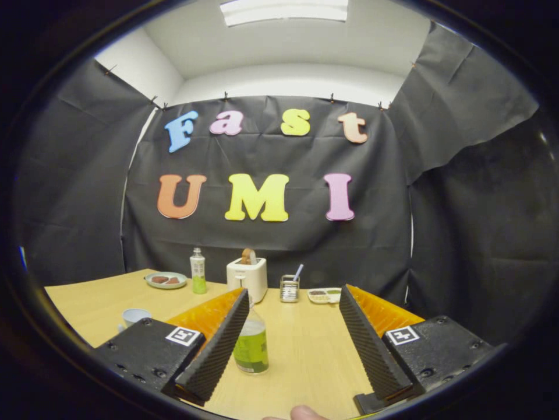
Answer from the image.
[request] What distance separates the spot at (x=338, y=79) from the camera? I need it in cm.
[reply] 115.3 centimetres
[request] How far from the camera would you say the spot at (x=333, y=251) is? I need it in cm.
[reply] 89.1 centimetres
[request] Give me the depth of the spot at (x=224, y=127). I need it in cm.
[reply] 104.3 centimetres
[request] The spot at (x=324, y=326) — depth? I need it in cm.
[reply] 41.0 centimetres
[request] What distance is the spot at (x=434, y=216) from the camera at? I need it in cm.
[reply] 66.6 centimetres
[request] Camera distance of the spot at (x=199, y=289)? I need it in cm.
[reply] 61.9 centimetres
